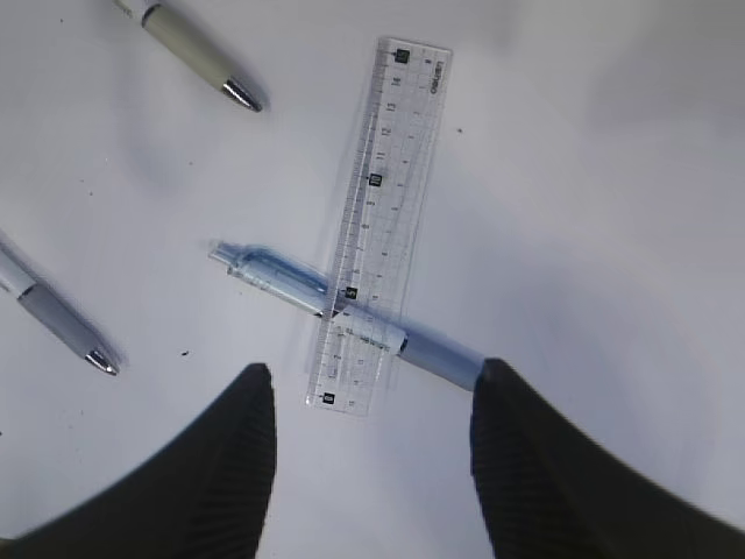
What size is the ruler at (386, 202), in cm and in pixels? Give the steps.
True span ~ 16.9 cm
Endpoints: (347, 413), (417, 43)
Span in pixels = sqrt((417 - 347)**2 + (413 - 43)**2) = 377 px
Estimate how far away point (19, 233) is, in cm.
26.8
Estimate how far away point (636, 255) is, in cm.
23.9
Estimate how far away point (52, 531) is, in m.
0.065
